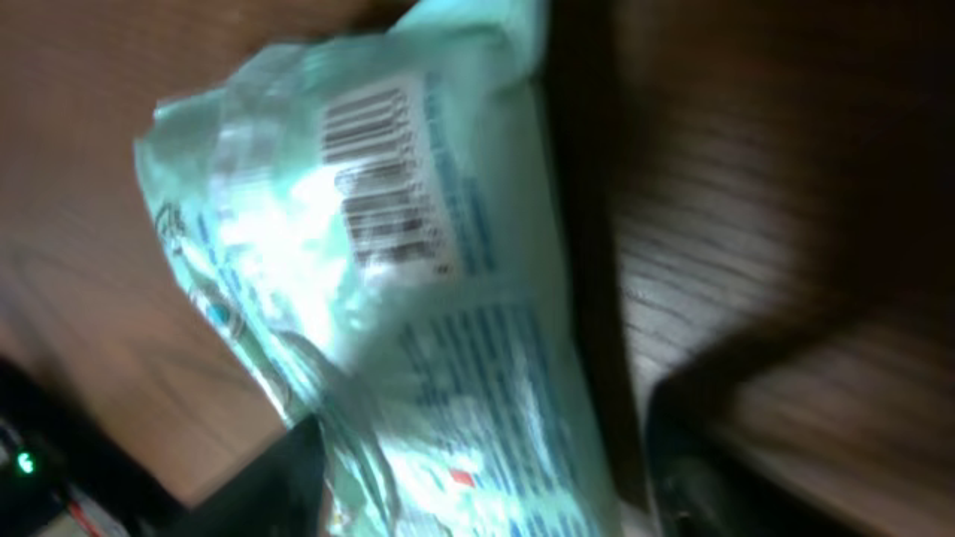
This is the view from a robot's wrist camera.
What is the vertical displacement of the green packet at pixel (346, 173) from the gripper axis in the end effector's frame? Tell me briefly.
56 millimeters up relative to the gripper axis.

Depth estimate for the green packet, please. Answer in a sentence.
It's roughly 64 millimeters from the lens.

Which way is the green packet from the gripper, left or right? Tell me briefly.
Left, as far as I can tell.

